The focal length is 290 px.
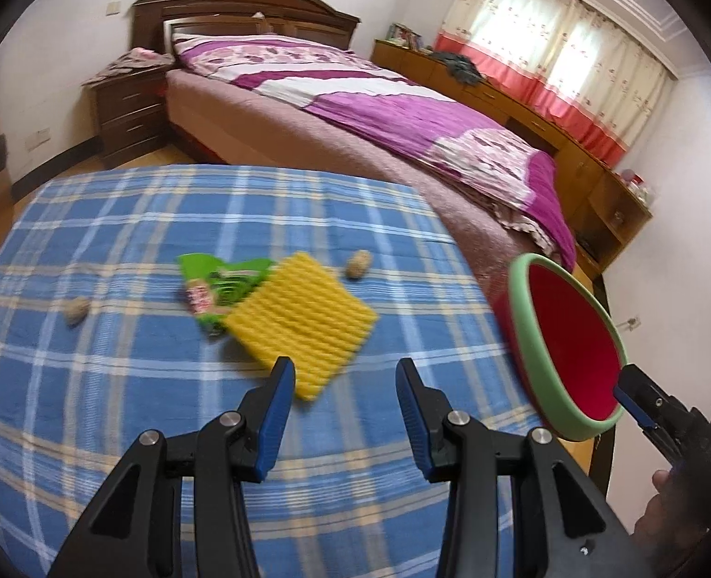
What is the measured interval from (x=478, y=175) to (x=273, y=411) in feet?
2.37

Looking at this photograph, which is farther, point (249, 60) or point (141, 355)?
point (249, 60)

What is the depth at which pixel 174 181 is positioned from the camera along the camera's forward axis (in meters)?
0.26

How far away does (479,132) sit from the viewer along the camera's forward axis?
1.10m

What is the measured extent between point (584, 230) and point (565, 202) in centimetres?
33.9

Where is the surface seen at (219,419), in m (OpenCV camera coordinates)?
(-0.041, 0.039, 0.073)

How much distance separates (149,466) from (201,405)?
0.11 metres

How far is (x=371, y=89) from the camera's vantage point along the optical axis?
1.10 m

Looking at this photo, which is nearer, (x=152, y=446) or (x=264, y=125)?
(x=152, y=446)

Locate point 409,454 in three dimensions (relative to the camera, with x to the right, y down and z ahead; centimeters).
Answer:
(3.6, 10.9, 16.4)

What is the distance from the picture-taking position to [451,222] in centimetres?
63.8

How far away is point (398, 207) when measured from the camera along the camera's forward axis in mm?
349

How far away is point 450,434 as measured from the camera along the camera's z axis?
0.07 m

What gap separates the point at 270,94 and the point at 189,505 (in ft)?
3.63

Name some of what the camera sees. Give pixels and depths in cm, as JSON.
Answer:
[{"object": "worktop", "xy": [120, 356], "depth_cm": 14.0}]

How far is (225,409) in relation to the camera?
14.9 cm

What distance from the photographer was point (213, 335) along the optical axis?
6.83 inches

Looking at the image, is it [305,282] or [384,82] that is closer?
[305,282]
